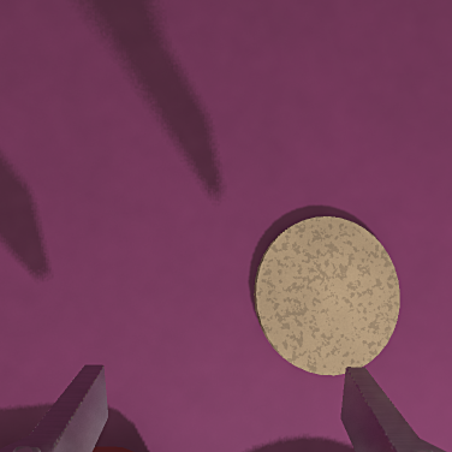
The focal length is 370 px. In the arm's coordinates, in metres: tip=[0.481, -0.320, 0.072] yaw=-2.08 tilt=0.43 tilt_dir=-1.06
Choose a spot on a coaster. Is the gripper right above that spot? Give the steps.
Coaster: at (327, 295)
Spot straight below the gripper: (203, 369)
Error right in the image ~ 0.070 m
Error up in the image ~ 0.040 m
Image right, in the arm's axes = (cos(yaw), sin(yaw)) = (cos(-2.08), sin(-2.08)) = (-0.487, -0.873)
Image up, in the arm's axes = (-sin(yaw), cos(yaw)) = (0.873, -0.487)
Move = error right * image right + error up * image up = 0.070 * (-0.487, -0.873) + 0.040 * (0.873, -0.487) = (0.001, -0.081) m
Target = tip + move = (0.481, -0.320) + (0.001, -0.081) = (0.482, -0.401) m
Distance to move = sqrt(0.001**2 + (-0.081)**2) = 0.081 m
Lined up (within 0.02 m)? 0.081 >= 0.02, so no
